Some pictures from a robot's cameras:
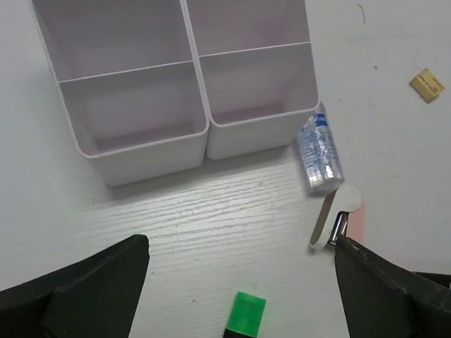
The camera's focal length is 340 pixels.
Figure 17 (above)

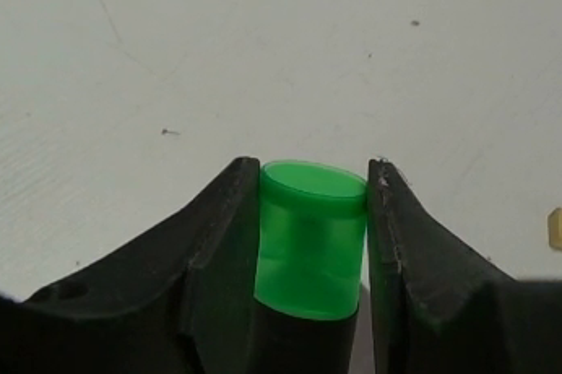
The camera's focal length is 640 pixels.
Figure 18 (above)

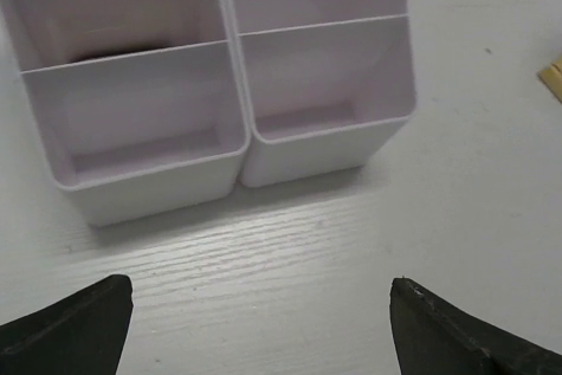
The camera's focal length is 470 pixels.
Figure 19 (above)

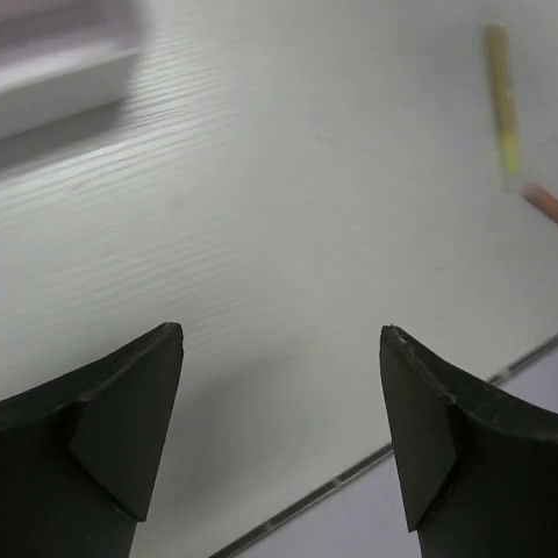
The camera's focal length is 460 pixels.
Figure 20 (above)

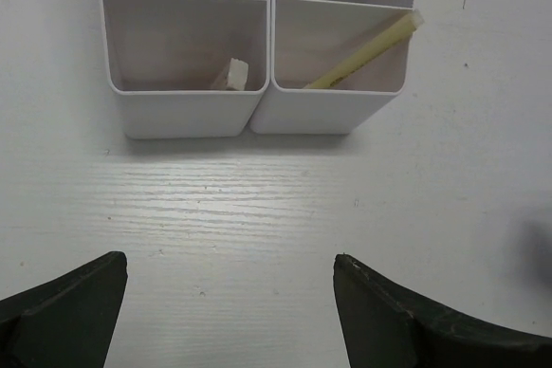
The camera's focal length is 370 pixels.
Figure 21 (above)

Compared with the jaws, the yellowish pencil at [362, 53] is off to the right.
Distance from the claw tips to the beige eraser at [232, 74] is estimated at 5.1 inches.
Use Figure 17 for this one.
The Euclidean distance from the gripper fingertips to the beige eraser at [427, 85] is 13.7 inches.
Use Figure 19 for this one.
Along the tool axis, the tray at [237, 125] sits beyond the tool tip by 4.5 inches.
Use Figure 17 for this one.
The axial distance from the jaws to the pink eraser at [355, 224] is 4.0 inches.
